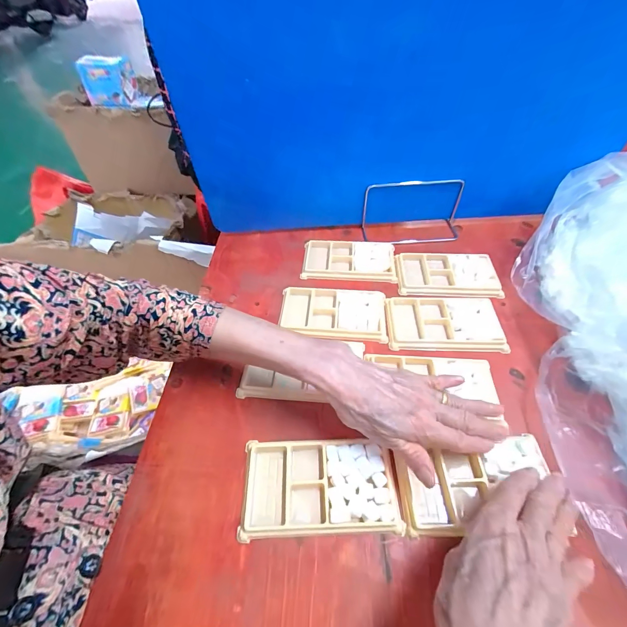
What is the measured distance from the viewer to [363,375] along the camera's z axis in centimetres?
27.2

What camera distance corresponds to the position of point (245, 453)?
0.307 m

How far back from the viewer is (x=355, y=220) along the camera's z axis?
1.752 feet

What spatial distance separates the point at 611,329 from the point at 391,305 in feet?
0.721

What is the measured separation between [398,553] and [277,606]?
0.334 feet

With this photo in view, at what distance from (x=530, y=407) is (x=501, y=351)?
7.0 cm

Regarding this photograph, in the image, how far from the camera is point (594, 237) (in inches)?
15.46

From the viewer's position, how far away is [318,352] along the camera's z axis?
278 millimetres

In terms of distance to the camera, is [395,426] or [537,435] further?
[537,435]

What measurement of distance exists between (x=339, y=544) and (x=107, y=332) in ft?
0.857

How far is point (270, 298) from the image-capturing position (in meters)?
0.447

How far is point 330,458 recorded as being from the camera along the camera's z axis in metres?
0.294

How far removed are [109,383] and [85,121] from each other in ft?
3.637

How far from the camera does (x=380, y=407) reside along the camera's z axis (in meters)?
0.260

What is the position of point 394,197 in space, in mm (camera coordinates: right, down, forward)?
(127, -181, 493)

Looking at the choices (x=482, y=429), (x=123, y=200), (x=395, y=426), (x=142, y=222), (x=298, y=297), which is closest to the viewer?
(x=395, y=426)

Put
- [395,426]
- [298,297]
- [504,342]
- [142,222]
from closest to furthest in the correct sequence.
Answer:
[395,426] < [504,342] < [298,297] < [142,222]

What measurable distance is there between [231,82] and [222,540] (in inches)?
16.92

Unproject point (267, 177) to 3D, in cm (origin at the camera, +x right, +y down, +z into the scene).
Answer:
(-6.6, -19.7, 45.9)

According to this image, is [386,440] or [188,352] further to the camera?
[188,352]

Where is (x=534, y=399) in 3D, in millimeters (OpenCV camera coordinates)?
(231, 90, 329)

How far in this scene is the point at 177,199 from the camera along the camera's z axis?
130.7 centimetres

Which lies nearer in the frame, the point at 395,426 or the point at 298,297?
the point at 395,426
